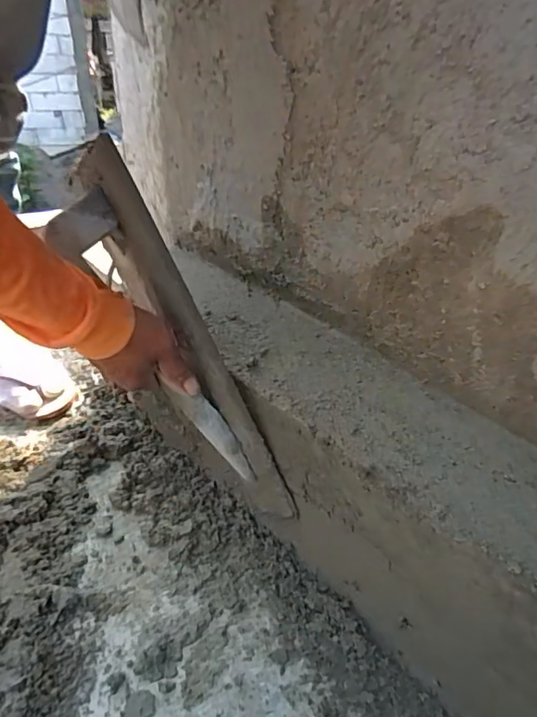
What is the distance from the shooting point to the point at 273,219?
56.2 cm

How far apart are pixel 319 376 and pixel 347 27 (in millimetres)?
290

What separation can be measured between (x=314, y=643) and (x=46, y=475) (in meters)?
0.396

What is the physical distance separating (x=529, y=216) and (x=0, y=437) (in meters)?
0.724

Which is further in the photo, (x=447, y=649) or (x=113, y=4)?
(x=113, y=4)

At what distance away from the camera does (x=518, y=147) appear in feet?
1.114

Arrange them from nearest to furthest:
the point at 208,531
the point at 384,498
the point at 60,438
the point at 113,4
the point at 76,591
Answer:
the point at 384,498 → the point at 76,591 → the point at 208,531 → the point at 113,4 → the point at 60,438

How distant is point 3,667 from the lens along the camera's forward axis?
1.563ft

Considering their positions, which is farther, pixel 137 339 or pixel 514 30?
pixel 137 339

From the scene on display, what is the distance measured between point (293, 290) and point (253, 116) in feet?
0.576

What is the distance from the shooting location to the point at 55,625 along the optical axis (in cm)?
51.3

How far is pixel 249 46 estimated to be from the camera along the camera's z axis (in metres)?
0.506

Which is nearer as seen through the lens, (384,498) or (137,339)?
(384,498)

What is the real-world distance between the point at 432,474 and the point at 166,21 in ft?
1.765

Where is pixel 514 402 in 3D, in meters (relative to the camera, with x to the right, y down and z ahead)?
(0.201, 0.037, 0.400)

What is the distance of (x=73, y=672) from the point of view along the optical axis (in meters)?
0.481

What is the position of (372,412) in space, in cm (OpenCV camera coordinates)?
(9.6, 5.0, 45.9)

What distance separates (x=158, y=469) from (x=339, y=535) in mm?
297

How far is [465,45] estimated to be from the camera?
0.348m

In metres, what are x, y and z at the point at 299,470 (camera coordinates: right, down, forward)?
(0.032, 0.112, 0.497)

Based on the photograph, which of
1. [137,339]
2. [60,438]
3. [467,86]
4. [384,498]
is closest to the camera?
[467,86]

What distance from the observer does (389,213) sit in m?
0.443

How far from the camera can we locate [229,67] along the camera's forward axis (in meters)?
0.534
